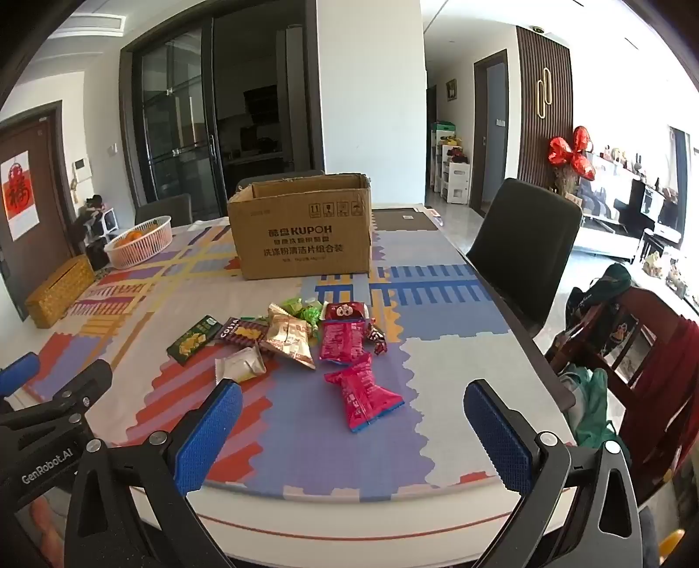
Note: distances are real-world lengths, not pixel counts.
**Q: distance between the spot at pixel (347, 313) and the spot at pixel (389, 78)?**
1.48m

**Distance of the spot at pixel (434, 502) from camera < 0.36m? Answer yes or no.**
yes

**How much larger is the depth of the spot at pixel (513, 102) than that of the spot at pixel (389, 78)?**
0.61m

**Estimate the camera's range to the spot at pixel (330, 158).**
1.40m

**Need to know the nearer one: the spot at pixel (241, 157) or the spot at pixel (347, 313).**
the spot at pixel (347, 313)

**What's the range from the camera to the spot at pixel (457, 158)?**
3.17m

**Compute the norm of the vector from the spot at pixel (330, 158) to the spot at pixel (434, 502).**
1.59m

